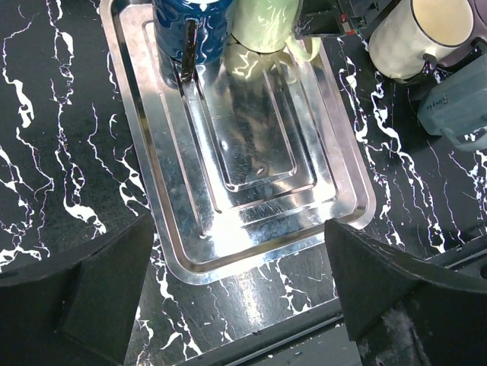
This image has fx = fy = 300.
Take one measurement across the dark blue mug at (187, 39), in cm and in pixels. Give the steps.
Physical size ≈ 8.1 cm
Edge pixels: (156, 39), (227, 39)
Size in the image = 227 - 156 = 71 px
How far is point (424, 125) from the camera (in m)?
0.403
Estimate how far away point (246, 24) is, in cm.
34.0
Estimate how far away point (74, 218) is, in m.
0.297
